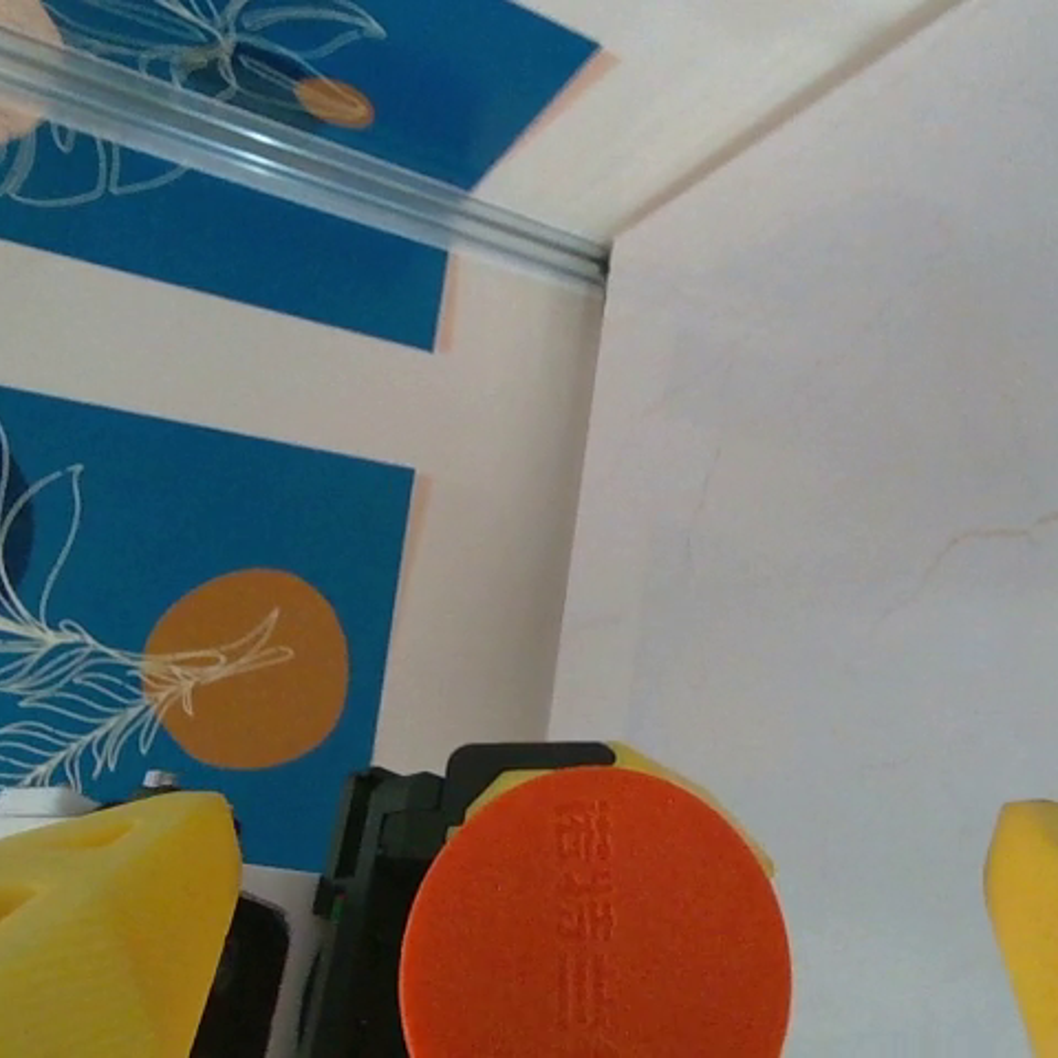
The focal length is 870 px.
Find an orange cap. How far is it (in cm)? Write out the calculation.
Pixel: (596, 920)
Edges: (413, 912), (779, 912)
Size in pixels = 779 − 413 = 366 px
Real size ≈ 4.7 cm
Depth = focal length × real size / size in pixels = 870 × 4.7 / 366 = 11.2 cm
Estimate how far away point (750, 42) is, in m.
0.544
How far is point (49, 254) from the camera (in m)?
0.654
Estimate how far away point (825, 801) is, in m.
0.447
